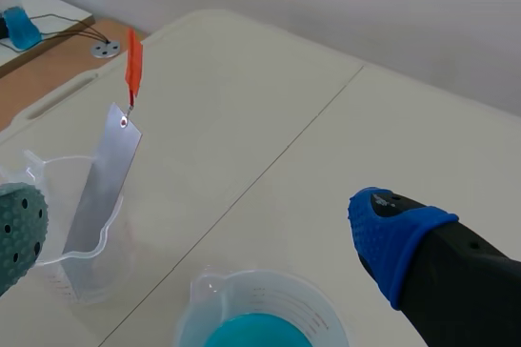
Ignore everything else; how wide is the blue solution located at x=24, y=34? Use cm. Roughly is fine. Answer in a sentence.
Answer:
The blue solution located at x=24, y=34 is roughly 6 cm across.
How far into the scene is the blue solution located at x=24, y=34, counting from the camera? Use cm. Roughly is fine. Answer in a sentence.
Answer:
The range from the camera to the blue solution located at x=24, y=34 is 88 cm.
